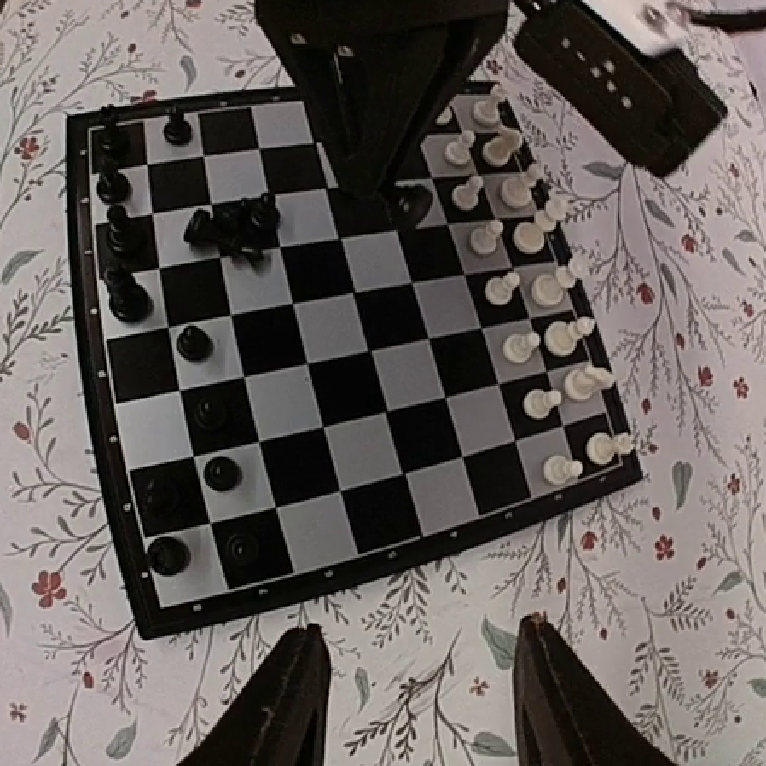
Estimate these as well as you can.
Please say distance from gripper finger tip until the small black pawn near (178, 130). (Unit: cm) 29.2 centimeters
How far is the fingertip position from the board near (386, 449), in cm? 18.7 centimeters
